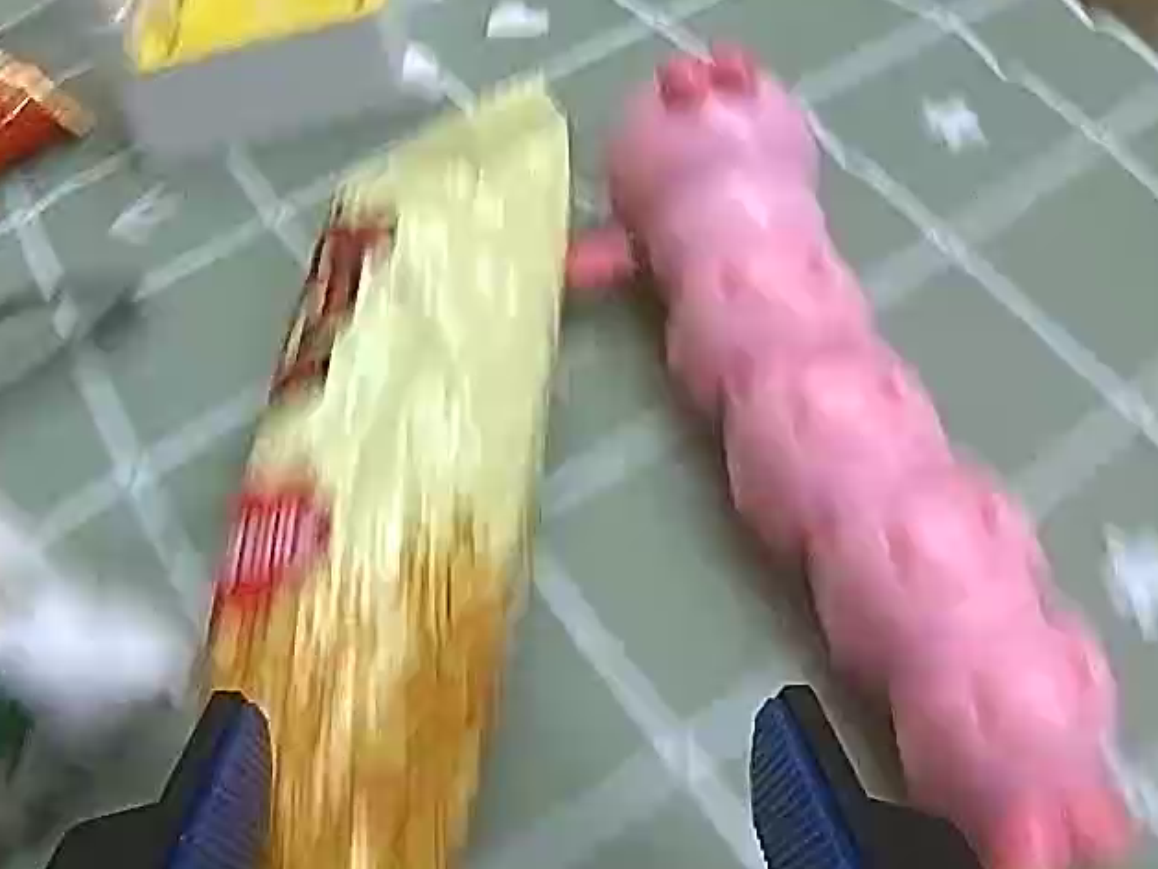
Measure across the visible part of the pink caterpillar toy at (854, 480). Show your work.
Real span ~ 3.2 cm
Opposite edges: (756, 535), (943, 431)
Span in pixels = sqrt((943 - 756)**2 + (535 - 431)**2) = 214 px
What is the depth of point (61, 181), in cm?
25.5
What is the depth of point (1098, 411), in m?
0.178
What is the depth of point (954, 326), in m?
0.192
